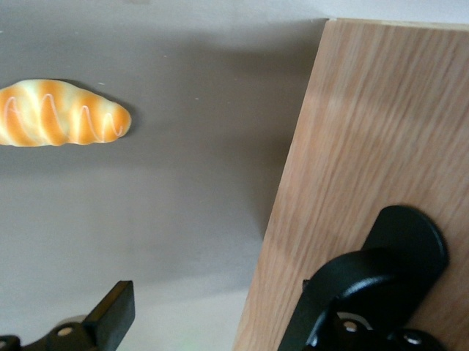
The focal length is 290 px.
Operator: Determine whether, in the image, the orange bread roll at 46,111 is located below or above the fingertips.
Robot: above
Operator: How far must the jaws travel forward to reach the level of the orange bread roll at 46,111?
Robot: roughly 10.1 cm
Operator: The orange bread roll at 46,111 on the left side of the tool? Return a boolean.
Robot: true
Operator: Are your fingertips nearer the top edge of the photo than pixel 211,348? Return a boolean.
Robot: true
